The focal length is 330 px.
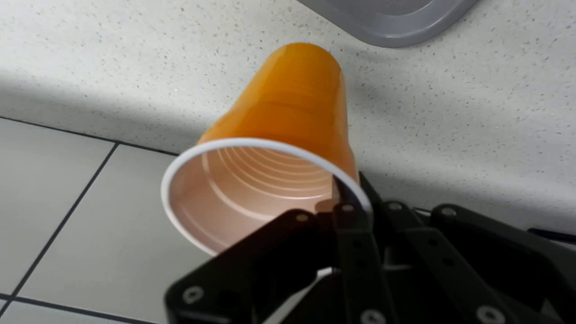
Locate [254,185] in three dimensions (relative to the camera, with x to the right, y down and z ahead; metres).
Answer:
(-0.022, 0.017, 0.198)

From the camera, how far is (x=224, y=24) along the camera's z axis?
0.297m

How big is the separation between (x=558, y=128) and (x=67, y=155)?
554 mm

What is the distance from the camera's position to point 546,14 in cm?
25.7

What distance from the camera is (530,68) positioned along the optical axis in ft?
0.951

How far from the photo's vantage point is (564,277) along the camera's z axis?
0.288ft

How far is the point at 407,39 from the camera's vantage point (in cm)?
26.8

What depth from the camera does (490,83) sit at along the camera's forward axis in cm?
30.5

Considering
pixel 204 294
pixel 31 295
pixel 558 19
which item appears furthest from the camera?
pixel 31 295

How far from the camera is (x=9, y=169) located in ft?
1.260

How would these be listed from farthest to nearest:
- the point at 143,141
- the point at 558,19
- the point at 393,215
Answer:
1. the point at 143,141
2. the point at 558,19
3. the point at 393,215

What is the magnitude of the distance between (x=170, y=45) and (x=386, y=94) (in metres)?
0.218

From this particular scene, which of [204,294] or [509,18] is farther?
[509,18]

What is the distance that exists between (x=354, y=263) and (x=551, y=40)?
29.7 centimetres

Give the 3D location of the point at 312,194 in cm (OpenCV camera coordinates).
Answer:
(1.3, 2.2, 20.1)

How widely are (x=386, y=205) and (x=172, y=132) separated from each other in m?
0.340

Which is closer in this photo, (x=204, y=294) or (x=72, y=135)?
(x=204, y=294)

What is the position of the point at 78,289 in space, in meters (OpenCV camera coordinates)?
(-0.205, 0.127, 0.317)

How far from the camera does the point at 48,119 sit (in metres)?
0.420

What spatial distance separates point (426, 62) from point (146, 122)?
12.53 inches

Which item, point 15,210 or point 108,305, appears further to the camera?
point 15,210

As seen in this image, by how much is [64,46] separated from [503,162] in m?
0.489

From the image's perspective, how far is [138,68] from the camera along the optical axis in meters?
0.343
